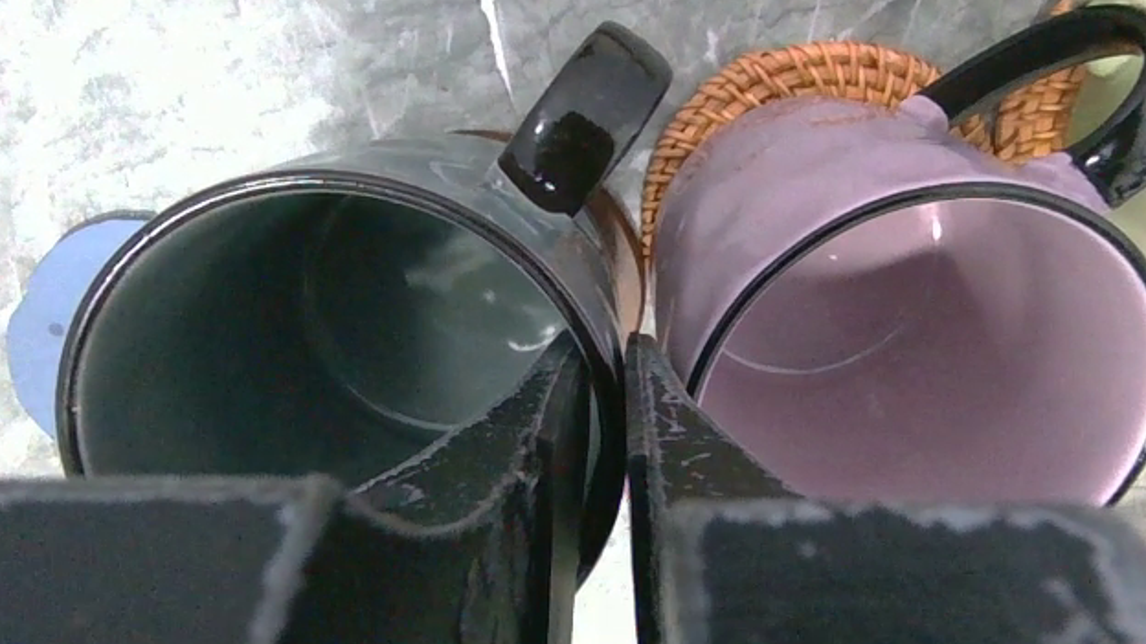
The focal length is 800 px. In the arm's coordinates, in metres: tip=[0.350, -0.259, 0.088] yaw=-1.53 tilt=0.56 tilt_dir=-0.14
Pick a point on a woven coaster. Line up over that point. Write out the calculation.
Woven coaster: at (785, 81)
Spot straight below the gripper: (595, 258)
Error right in the picture: about 0.050 m
Error up in the picture: about 0.040 m
Picture right, in the arm's axes = (cos(yaw), sin(yaw)) = (cos(-1.53), sin(-1.53)) = (0.041, -0.999)
Picture up, in the arm's axes = (-sin(yaw), cos(yaw)) = (0.999, 0.041)
Move = error right * picture right + error up * picture up = 0.050 * (0.041, -0.999) + 0.040 * (0.999, 0.041) = (0.042, -0.048) m
New position = tip + move = (0.350, -0.259) + (0.042, -0.048) = (0.392, -0.307) m
Distance to move = sqrt(0.042^2 + (-0.048)^2) = 0.064 m
Already lined up (within 0.02 m)? 0.064 >= 0.02, so no
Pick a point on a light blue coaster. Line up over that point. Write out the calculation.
Light blue coaster: at (37, 318)
Spot straight below the gripper: (595, 258)
Error right in the picture: about -0.152 m
Error up in the picture: about -0.024 m
Picture right, in the arm's axes = (cos(yaw), sin(yaw)) = (cos(-1.53), sin(-1.53)) = (0.041, -0.999)
Picture up, in the arm's axes = (-sin(yaw), cos(yaw)) = (0.999, 0.041)
Move = error right * picture right + error up * picture up = -0.152 * (0.041, -0.999) + (-0.024) * (0.999, 0.041) = (-0.030, 0.151) m
New position = tip + move = (0.350, -0.259) + (-0.030, 0.151) = (0.320, -0.108) m
Distance to move = sqrt((-0.030)^2 + 0.151^2) = 0.154 m
Already lined up (within 0.02 m)? 0.154 >= 0.02, so no
